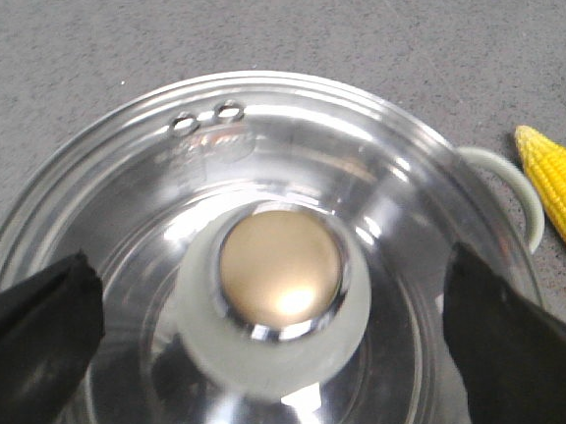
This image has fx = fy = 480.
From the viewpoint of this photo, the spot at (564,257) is 381 mm away.
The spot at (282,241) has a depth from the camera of 155 mm.
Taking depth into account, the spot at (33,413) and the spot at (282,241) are 89 mm apart.
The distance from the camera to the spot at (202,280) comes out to 171 mm.
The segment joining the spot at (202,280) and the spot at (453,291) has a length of 95 mm.
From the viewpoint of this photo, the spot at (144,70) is 424 mm away.
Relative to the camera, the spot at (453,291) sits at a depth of 101 mm.
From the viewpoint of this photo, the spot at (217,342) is 165 mm away.
